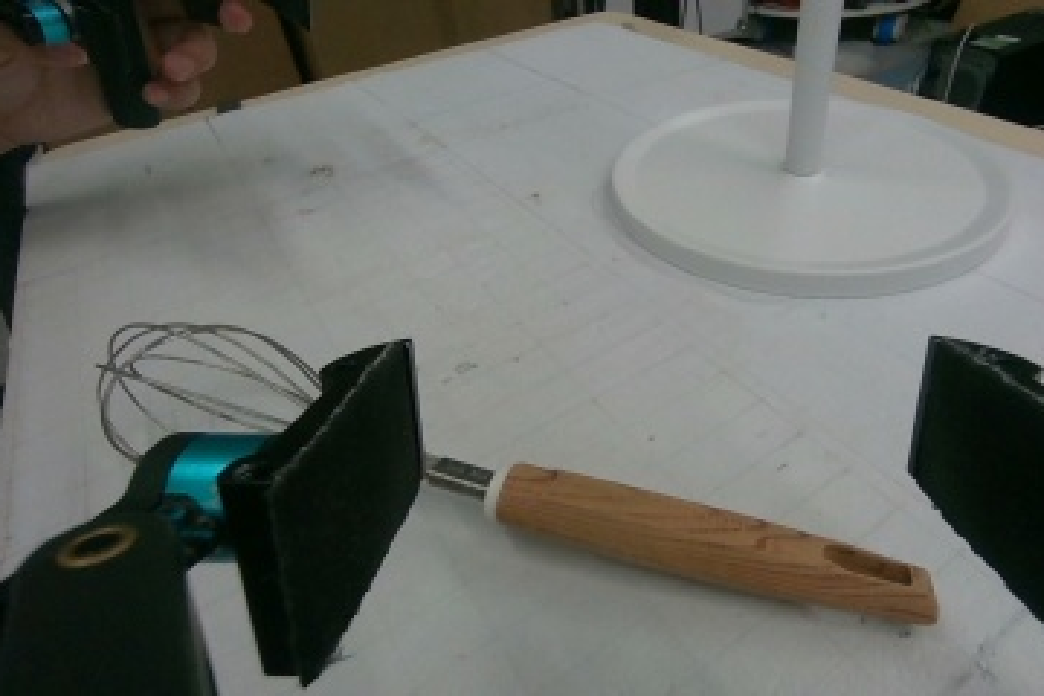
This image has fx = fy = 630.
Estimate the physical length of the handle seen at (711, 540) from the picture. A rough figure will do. roughly 5 inches
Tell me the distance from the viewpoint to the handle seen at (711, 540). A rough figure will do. roughly 6 inches
